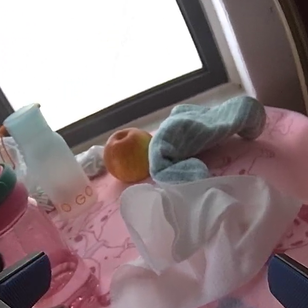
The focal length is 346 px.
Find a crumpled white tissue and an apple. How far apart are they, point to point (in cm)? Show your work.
Crumpled white tissue: pixel (198, 242), depth ≈ 28.7 cm
Apple: pixel (129, 157), depth ≈ 44.4 cm
Offset across the image ≈ 11.0 cm
Depth offset = 44.4 − 28.7 = 15.7 cm
Straight-line distance = √(offset across the image² + depth offset²) = √(11.0² + 15.7²) = 19.2 cm
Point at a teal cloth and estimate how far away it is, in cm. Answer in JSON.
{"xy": [198, 141], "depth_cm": 40.2}
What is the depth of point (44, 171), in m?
0.420
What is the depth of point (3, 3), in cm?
56.2
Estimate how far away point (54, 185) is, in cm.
43.1
